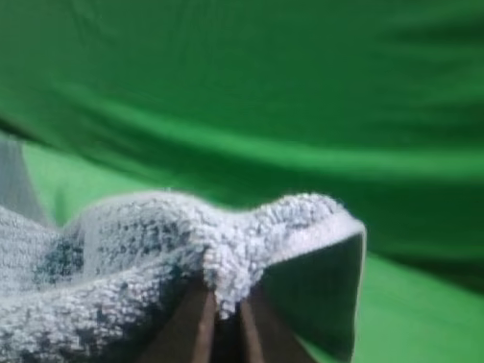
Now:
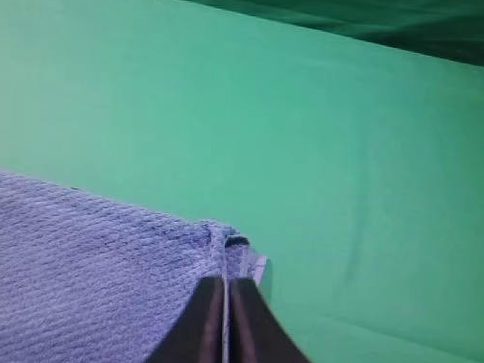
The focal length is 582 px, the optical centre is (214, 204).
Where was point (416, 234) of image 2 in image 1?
out of view
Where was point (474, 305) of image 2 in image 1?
out of view
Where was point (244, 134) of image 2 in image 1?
out of view
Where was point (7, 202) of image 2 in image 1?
out of view
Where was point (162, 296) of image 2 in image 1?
out of view
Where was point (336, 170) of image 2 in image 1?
out of view
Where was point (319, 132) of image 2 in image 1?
out of view
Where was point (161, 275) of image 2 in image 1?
out of view
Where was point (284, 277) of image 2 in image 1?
out of view
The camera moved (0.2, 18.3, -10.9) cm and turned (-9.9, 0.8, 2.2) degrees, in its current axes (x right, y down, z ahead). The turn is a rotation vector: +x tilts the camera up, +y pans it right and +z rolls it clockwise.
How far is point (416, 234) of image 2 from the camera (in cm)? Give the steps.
Match in image 1: out of view, so can't triangulate
Depth ≈ 59.6 cm
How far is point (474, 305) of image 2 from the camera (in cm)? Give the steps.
Match in image 1: out of view, so can't triangulate
Depth ≈ 55.7 cm
